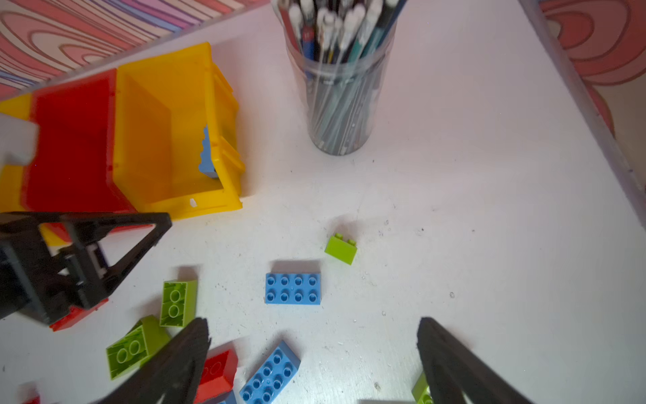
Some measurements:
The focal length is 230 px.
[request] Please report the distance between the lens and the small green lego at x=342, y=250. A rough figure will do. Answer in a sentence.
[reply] The distance from the camera to the small green lego at x=342, y=250 is 25 cm.
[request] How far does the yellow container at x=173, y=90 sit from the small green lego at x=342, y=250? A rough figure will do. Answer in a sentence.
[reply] Measured in 3D, the distance from the small green lego at x=342, y=250 to the yellow container at x=173, y=90 is 30 cm.
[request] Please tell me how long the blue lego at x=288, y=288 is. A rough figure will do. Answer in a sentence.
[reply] Measured along its longest side, the blue lego at x=288, y=288 is about 6 cm.
